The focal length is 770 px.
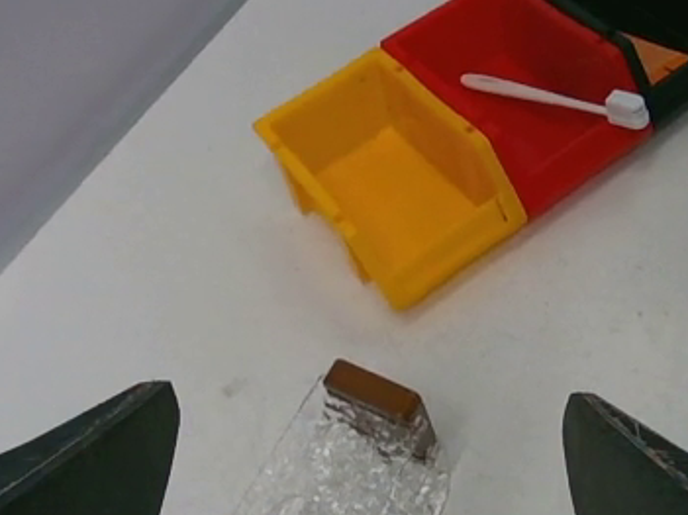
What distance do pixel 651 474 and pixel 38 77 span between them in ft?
2.330

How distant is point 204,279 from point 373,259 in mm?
163

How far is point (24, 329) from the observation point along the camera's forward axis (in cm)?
64.0

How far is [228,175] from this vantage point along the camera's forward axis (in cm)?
68.5

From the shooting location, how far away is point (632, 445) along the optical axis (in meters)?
0.105

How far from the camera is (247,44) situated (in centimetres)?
78.0

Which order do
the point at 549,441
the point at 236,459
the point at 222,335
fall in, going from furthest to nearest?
the point at 222,335
the point at 236,459
the point at 549,441

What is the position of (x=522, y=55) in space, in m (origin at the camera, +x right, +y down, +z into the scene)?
(0.150, -0.168, 0.652)

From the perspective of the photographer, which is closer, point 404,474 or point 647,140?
point 404,474

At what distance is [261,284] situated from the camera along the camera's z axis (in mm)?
609

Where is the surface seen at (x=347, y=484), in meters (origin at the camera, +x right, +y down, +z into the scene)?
(0.003, 0.149, 0.496)

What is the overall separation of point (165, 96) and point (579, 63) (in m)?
0.392

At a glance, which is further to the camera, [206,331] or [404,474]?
[206,331]

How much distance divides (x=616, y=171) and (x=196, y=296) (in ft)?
1.123

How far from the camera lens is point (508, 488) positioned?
47.3 centimetres

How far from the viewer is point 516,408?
0.502 meters

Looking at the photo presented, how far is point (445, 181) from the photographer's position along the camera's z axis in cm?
62.1

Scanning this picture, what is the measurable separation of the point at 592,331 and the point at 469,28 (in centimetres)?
28.3

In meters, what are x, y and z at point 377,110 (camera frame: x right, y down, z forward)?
(0.029, -0.121, 0.653)

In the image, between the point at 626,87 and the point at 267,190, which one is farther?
the point at 267,190

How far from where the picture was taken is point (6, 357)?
62.9cm

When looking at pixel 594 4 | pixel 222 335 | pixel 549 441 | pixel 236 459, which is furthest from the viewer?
pixel 594 4

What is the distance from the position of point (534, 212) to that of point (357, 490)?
9.23 inches
